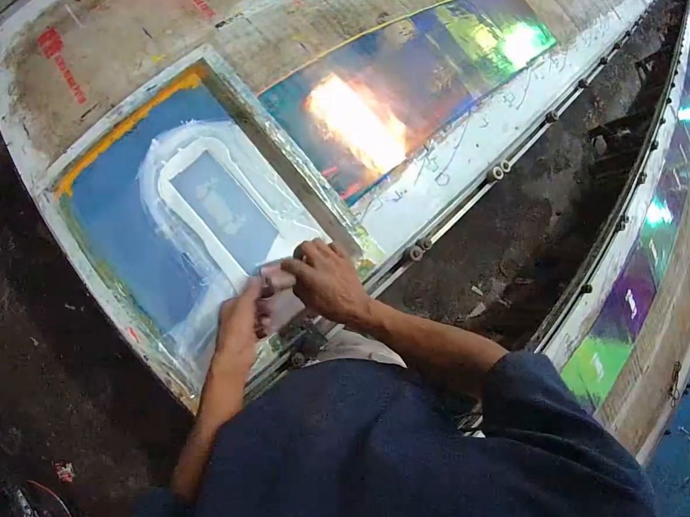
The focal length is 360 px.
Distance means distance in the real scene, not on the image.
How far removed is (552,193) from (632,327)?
1027 millimetres

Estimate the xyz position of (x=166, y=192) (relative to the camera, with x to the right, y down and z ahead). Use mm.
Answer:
(-327, -123, 597)

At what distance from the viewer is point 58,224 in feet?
1.647

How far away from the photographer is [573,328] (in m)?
0.845

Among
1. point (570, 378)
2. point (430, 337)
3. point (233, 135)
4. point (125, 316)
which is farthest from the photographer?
point (570, 378)

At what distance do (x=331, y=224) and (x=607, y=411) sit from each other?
111.9 cm

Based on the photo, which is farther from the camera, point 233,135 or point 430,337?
point 233,135

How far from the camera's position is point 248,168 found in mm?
644

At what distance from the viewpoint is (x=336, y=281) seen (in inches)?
20.27

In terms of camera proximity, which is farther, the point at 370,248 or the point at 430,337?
the point at 370,248

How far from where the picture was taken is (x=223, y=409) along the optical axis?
42.1 centimetres

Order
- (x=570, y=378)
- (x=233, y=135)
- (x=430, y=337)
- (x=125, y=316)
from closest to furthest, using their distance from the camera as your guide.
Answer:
(x=430, y=337) → (x=125, y=316) → (x=233, y=135) → (x=570, y=378)

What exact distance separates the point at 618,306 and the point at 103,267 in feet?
4.602

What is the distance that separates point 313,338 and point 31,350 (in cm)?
133.6

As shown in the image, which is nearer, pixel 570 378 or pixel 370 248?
pixel 370 248

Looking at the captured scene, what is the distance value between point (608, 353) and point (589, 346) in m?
0.127

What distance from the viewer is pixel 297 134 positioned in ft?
2.201

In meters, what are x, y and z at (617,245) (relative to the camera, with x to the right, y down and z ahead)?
(0.878, -0.046, 0.915)

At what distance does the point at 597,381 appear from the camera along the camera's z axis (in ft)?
2.932

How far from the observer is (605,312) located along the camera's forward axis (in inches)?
35.68

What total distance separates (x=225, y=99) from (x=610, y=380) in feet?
4.464

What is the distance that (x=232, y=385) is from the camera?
1.458 ft

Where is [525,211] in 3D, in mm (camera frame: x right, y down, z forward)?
(955, -250, 1735)
